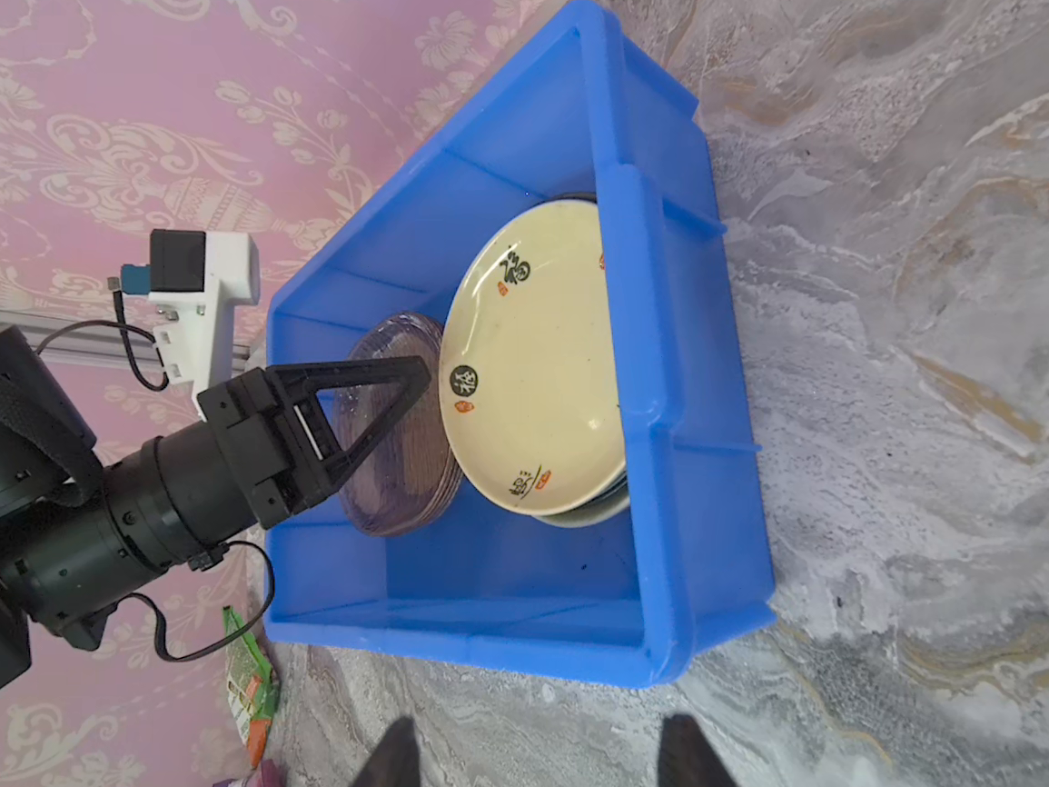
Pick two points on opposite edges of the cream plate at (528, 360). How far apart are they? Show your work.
Physical span ~ 15.2 cm
Edges: (510, 223), (541, 516)
Span in the image = sqrt((541 - 510)**2 + (516 - 223)**2) = 295 px
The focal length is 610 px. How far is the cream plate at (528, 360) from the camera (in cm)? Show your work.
Depth = focal length * physical span / span in the image = 610 * 15.2 / 295 = 31.4 cm
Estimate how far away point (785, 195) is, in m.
0.277
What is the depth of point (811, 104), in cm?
27.1
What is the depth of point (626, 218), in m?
0.216
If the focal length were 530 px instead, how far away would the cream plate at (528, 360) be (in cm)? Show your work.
Depth = focal length * physical span / span in the image = 530 * 15.2 / 295 = 27.3 cm
